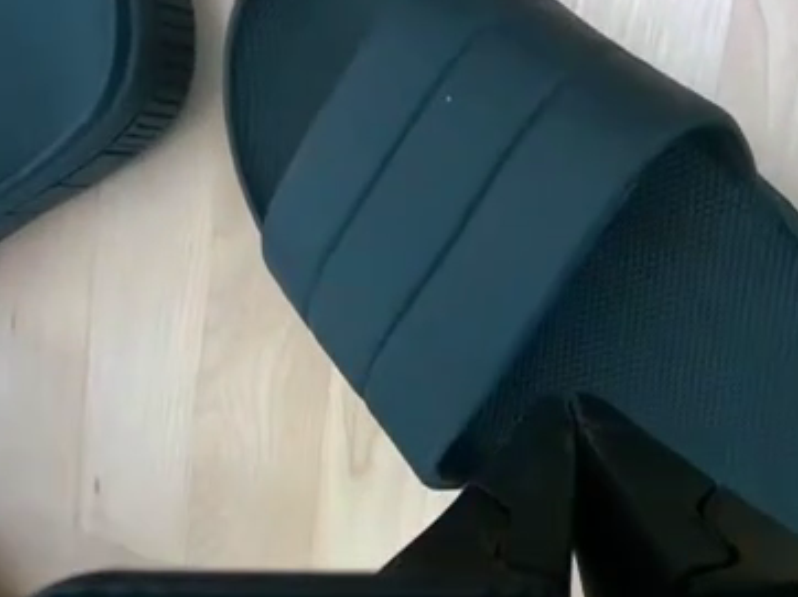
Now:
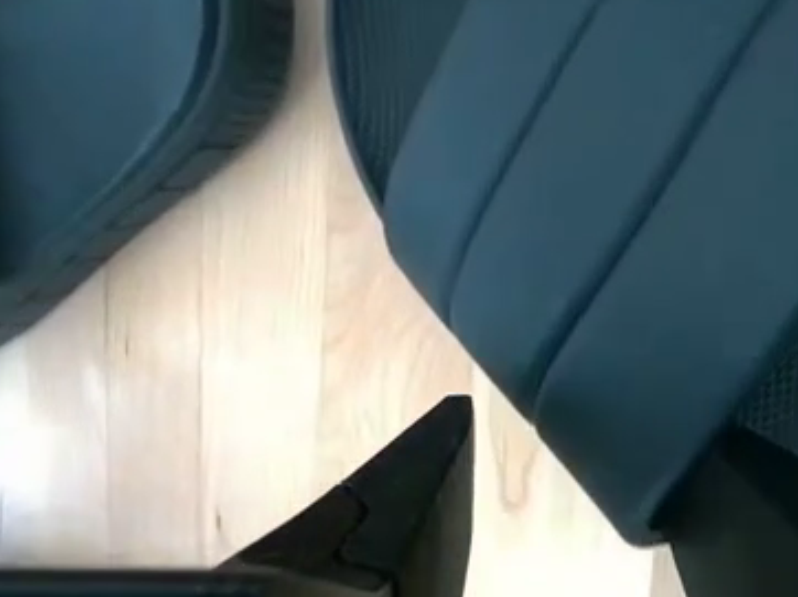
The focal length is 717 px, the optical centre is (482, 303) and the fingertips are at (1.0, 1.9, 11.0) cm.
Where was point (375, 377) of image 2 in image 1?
[249, 360]
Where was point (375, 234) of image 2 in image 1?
[254, 243]
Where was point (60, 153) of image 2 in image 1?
out of view
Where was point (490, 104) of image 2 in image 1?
[343, 172]
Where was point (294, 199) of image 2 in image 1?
[186, 203]
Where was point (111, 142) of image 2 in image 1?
[15, 140]
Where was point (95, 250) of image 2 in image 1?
out of view
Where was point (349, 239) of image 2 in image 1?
[231, 242]
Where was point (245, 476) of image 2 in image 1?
[124, 446]
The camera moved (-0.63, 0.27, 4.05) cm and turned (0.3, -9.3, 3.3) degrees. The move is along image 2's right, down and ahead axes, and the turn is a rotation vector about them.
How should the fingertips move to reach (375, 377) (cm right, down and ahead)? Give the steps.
In image 1: (249, 360)
Lens distortion: small
Without the rotation = (249, 360) rotated by (-0.3, 9.3, -3.3) degrees = (376, 371)
Parallax in y = 371 - 377 = -6 px, too small to triangulate
Estimated depth ≈ 18.1 cm
Right of the camera = (x - centre x) · depth / focal length = (375 - 482) · 18.1 / 717 = -2.7 cm
Down from the camera = (y - centre y) · depth / focal length = (377 - 303) · 18.1 / 717 = 1.9 cm
Offset = (right, down, depth) - fingertips = (-2.7, 1.9, 18.1) - (1.0, 1.9, 11.0) = (-3.7, 0.0, 7.1) cm
Between the fingers? no
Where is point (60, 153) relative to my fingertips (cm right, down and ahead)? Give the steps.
In image 1: out of view, so can't triangulate
Estimated depth ≈ 20.1 cm
Right of the camera ≈ -12.0 cm
Down from the camera ≈ -4.3 cm
Offset = (right, down, depth) - fingertips = (-12.0, -4.3, 20.1) - (1.0, 1.9, 11.0) = (-13.0, -6.2, 9.1) cm
Between the fingers? no
